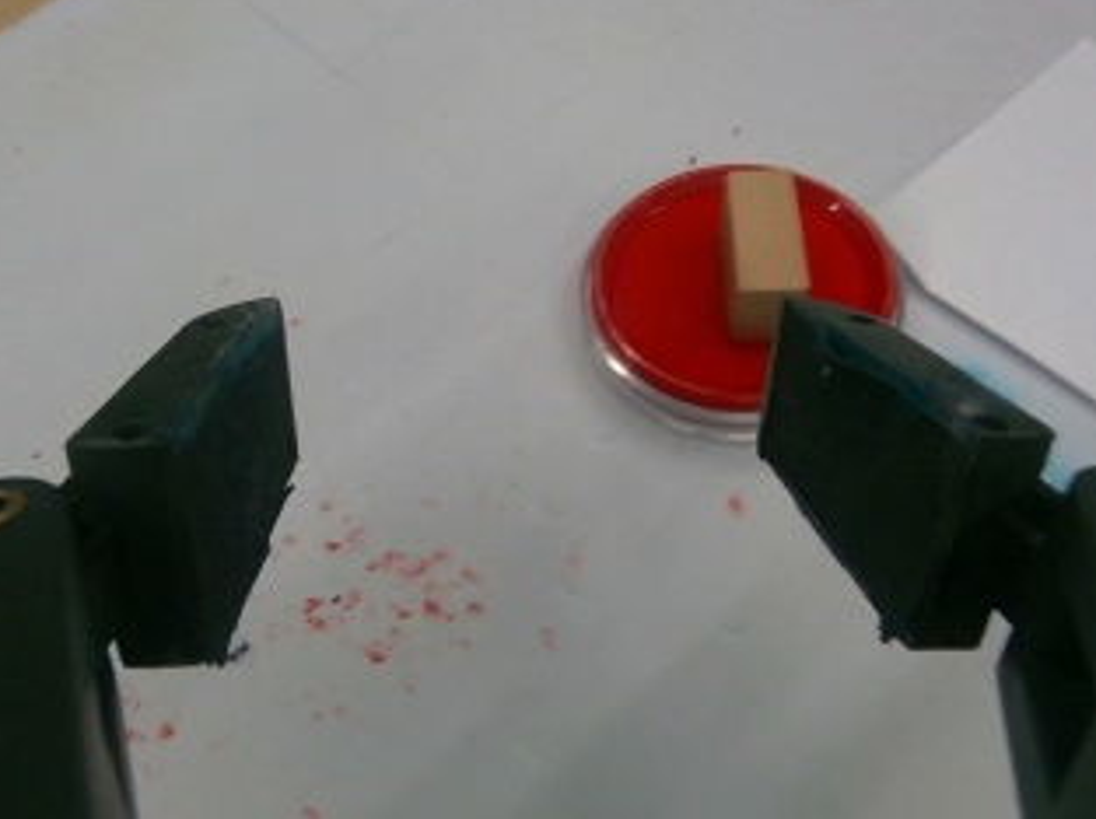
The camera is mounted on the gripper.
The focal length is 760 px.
Compare the depth of the small wooden block at (765, 267) and the white paper sheet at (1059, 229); which is closer to the camera?
small wooden block
